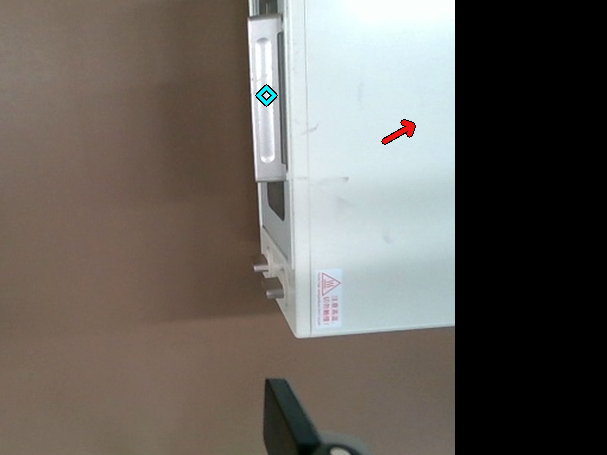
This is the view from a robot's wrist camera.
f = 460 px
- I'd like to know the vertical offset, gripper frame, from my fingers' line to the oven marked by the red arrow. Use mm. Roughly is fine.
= 102 up
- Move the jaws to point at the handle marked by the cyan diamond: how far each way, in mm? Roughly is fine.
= 89 right / 127 up
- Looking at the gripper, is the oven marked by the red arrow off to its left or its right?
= right
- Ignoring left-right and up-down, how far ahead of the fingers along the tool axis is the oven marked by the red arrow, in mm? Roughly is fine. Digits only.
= 219
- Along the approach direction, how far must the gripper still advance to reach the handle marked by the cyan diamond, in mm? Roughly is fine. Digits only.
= 234
